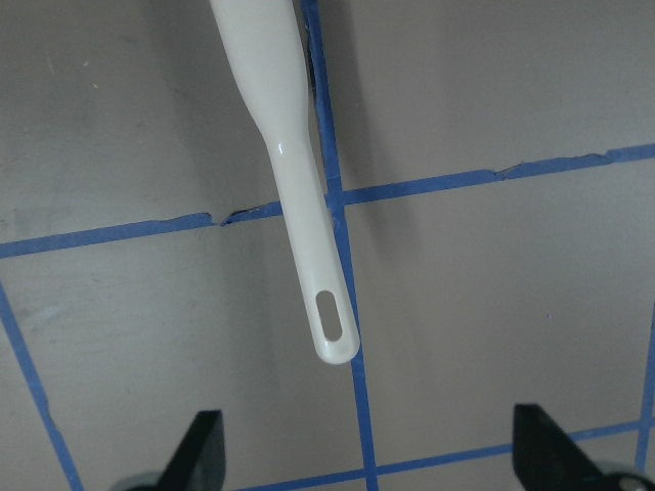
Prompt: Sideways, where's the brush handle at pixel (307, 256) compared to the fingertips?
1: right by 24 mm 2: left by 24 mm
Response: 2

Prompt: Please estimate how far the brush handle at pixel (307, 256) lies ahead of the gripper tips along its pointing axis.
1: 62 mm 2: 91 mm 3: 133 mm
Response: 2

Prompt: Quick one: in the hand's frame, is the brush handle at pixel (307, 256) up or down from the tool line, and how far?
1: down by 44 mm 2: up by 44 mm
Response: 2

